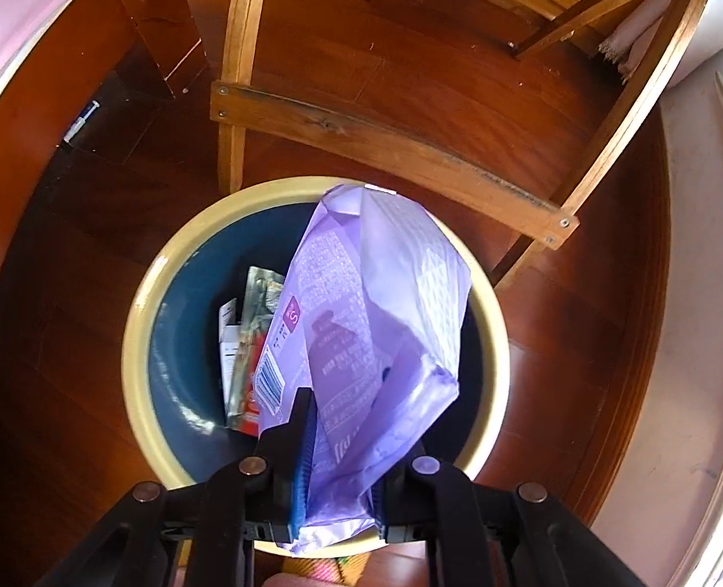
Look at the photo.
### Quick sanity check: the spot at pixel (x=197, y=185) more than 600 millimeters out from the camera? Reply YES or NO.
NO.

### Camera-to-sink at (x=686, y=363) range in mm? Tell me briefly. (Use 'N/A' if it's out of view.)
N/A

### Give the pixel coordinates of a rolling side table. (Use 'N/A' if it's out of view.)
N/A

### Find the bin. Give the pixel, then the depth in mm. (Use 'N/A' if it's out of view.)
(x=146, y=320), 190 millimeters

